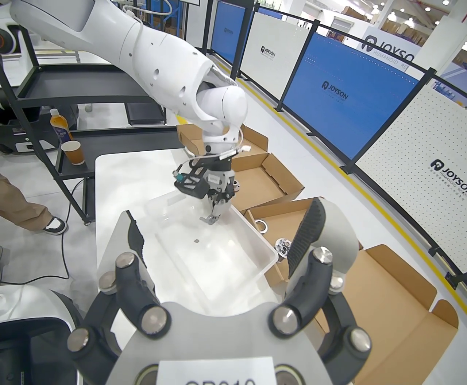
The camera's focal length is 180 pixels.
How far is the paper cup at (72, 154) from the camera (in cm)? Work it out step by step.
True span: about 10.8 cm
Edges: (69, 140), (75, 164)
Span in pixels = sqrt((75 - 69)^2 + (164 - 140)^2) = 25 px
Distance from the camera = focal length * true span / span in pixels = 180 * 10.8 / 25 = 77.8 cm
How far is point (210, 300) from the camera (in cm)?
39.2
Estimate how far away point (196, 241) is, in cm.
46.8
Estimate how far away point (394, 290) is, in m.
0.433
